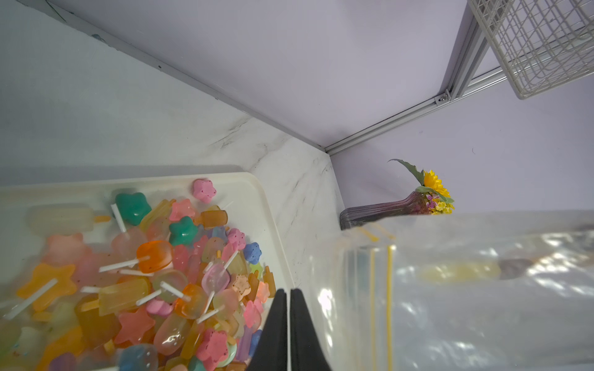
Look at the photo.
<question>At what distance from the camera does pixel x=361, y=211 appear (cm)? Round it.</question>
<answer>59 cm.</answer>
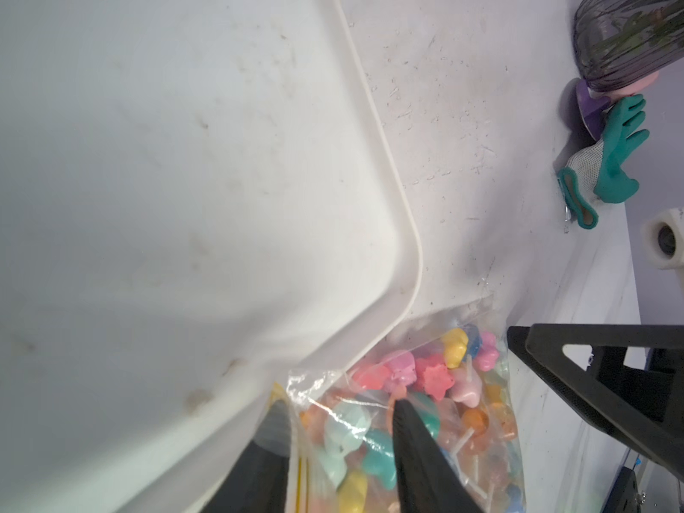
<question>At what distance from the camera does pixel x=306, y=259 appear (cm)? Round it.</question>
<answer>13 cm.</answer>
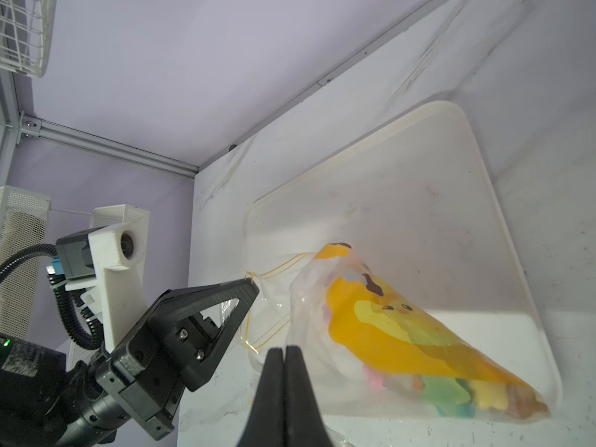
<question>At what distance from the camera does the tray at x=431, y=193 appear (cm)? Round it.</question>
<answer>27 cm.</answer>
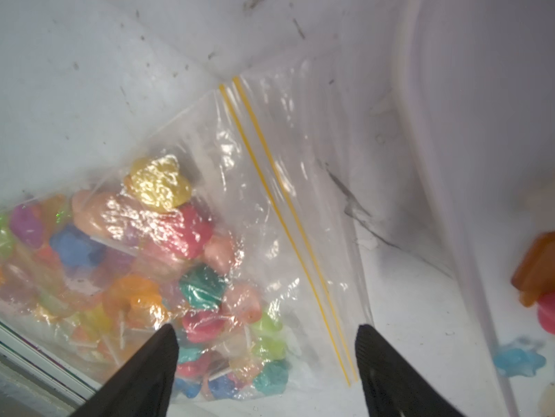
<question>At what distance from the camera does the zip at x=284, y=223 appear (cm)? Round it.</question>
<answer>10 cm.</answer>
